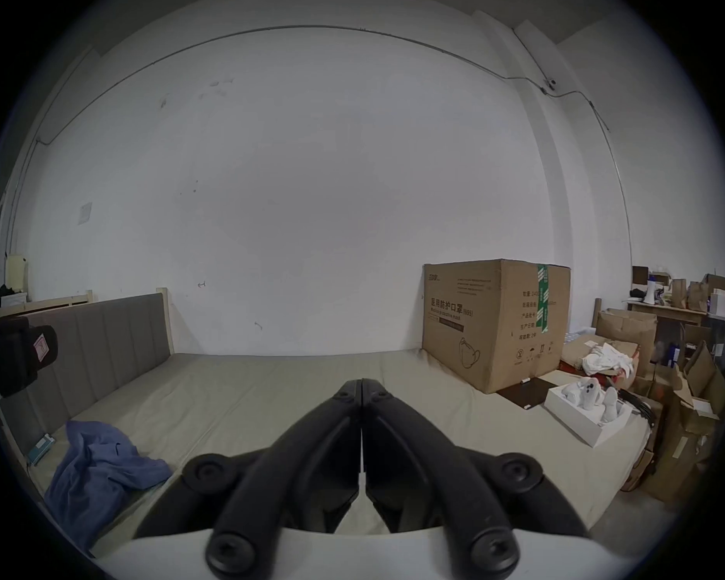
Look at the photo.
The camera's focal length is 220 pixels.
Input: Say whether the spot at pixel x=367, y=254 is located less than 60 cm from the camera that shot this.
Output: no
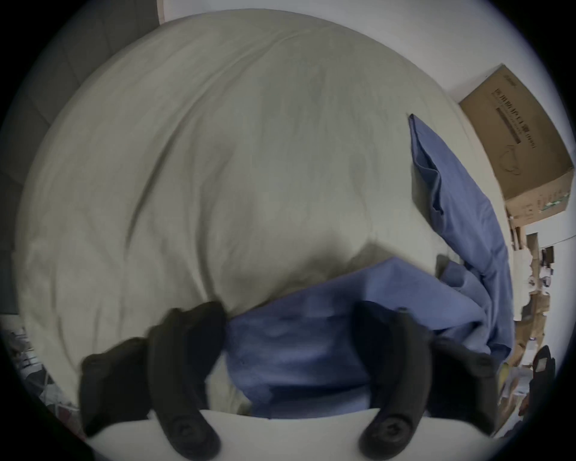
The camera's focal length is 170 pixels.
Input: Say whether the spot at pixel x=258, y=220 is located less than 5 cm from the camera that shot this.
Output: no
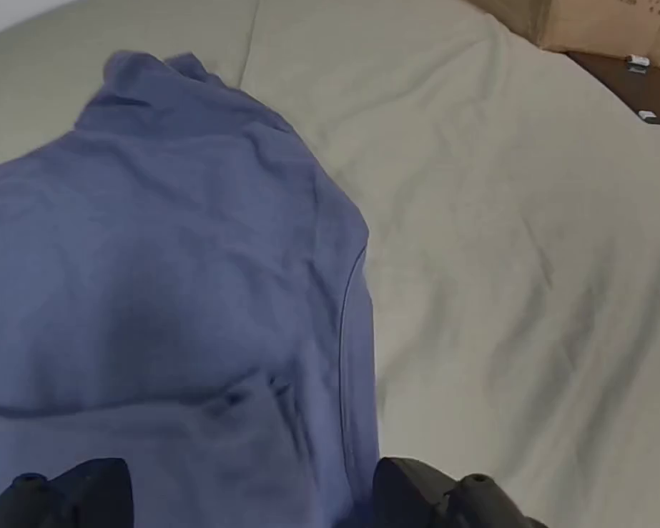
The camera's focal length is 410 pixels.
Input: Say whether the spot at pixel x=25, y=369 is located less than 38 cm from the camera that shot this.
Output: yes
